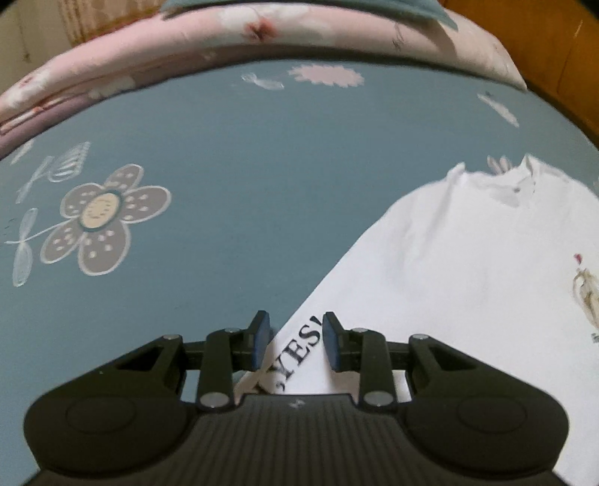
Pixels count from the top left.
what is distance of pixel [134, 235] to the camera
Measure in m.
About 0.231 meters.

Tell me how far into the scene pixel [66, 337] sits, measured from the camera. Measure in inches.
About 6.6 inches.

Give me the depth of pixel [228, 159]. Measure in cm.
About 29.5 centimeters.

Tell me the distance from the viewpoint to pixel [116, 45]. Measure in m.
About 0.399 meters.

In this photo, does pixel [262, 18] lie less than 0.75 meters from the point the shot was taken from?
Yes.

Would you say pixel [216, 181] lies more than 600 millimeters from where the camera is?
No.

